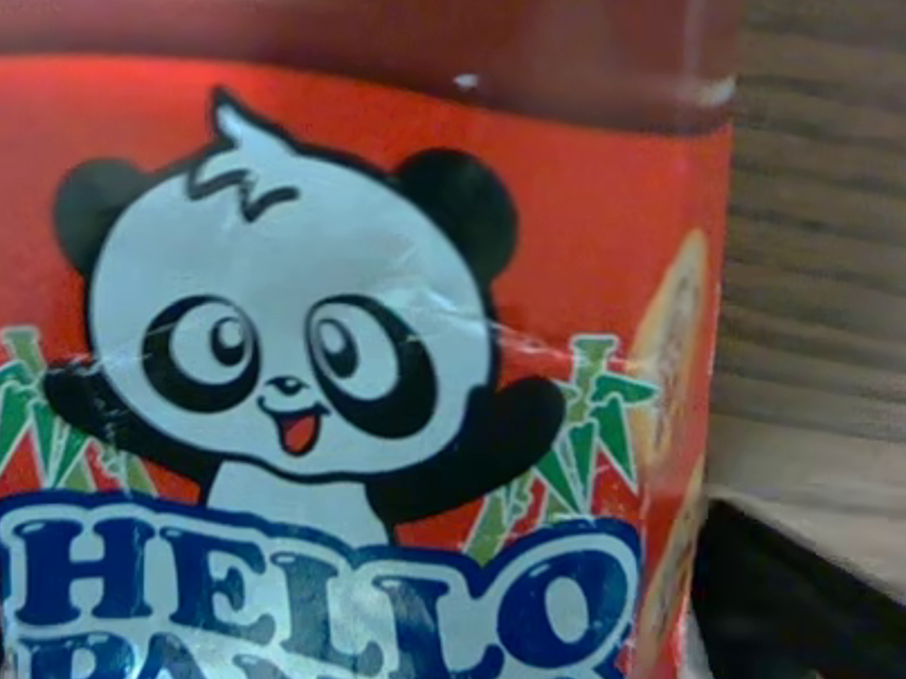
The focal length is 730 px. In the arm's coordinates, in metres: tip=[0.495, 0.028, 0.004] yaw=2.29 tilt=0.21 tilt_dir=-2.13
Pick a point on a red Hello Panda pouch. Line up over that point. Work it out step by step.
Red Hello Panda pouch: at (302, 322)
Where the gripper would land: (352, 491)
Error right in the image ≈ -0.001 m
Error up in the image ≈ 0.041 m
Image right, in the arm's axes = (cos(yaw), sin(yaw)) = (cos(2.29), sin(2.29)) = (-0.659, 0.752)
Image up, in the arm's axes = (-sin(yaw), cos(yaw)) = (-0.752, -0.659)
Move = error right × image right + error up × image up = -0.001 × (-0.659, 0.752) + 0.041 × (-0.752, -0.659) = (-0.030, -0.028) m
New position = tip + move = (0.495, 0.028) + (-0.030, -0.028) = (0.465, 0.000) m
Length of the move = √((-0.030)² + (-0.028)²) = 0.041 m
Lined up to begin with (within 0.02 m)? 0.041 ≥ 0.02, so no
